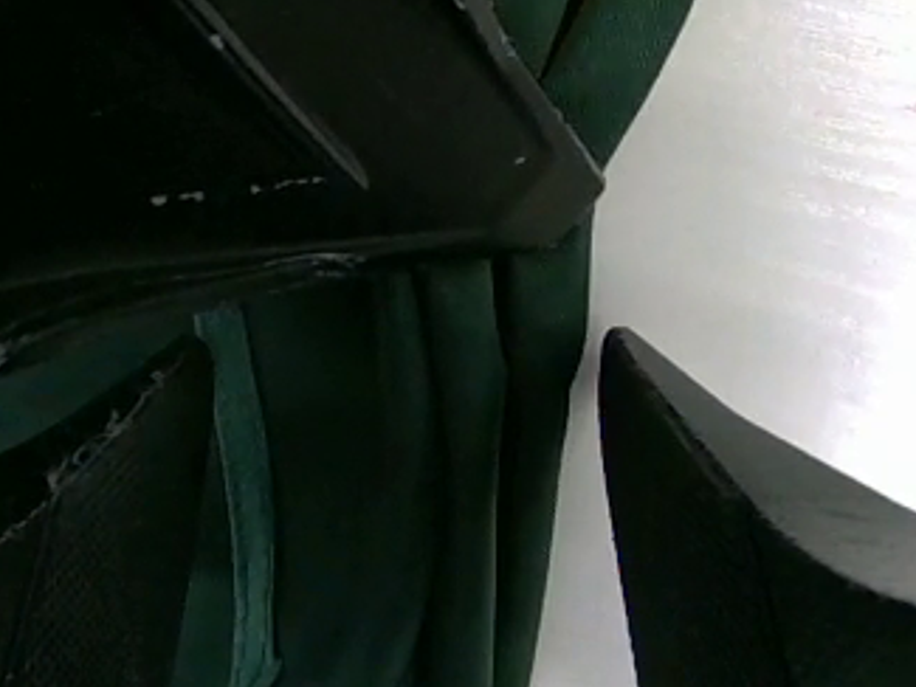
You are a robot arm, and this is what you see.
Is the napkin at (449, 640) within a radius of 110 mm around the gripper fingertips? (Y/N) Answer: Y
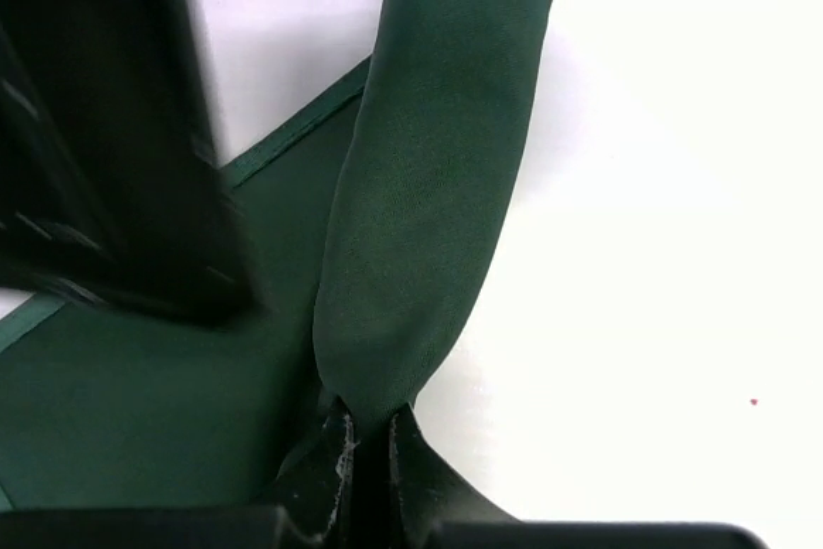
Is the napkin at (413, 212) within a radius of 36 mm around the gripper fingertips? (Y/N) Answer: N
